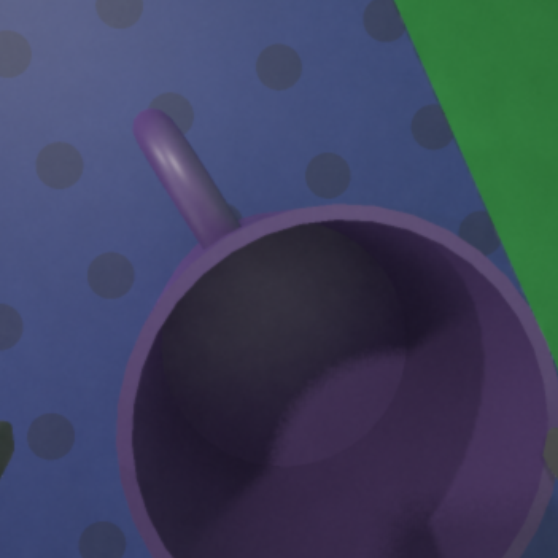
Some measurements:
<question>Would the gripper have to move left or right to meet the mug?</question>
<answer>right</answer>
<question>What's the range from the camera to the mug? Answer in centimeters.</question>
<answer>18</answer>
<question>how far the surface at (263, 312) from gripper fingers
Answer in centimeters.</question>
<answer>8</answer>
